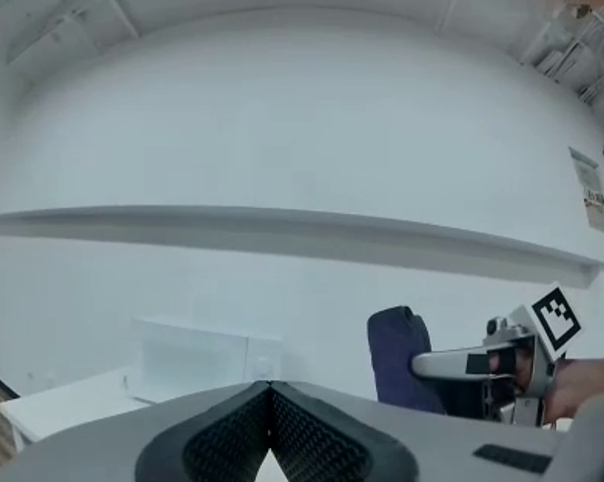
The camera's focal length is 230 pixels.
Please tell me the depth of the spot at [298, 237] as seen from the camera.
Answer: 106.5 centimeters.
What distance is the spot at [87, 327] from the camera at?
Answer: 93.4 centimeters.
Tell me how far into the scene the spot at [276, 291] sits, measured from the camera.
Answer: 100.1 centimeters.
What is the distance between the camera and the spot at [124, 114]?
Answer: 110.0 centimeters.
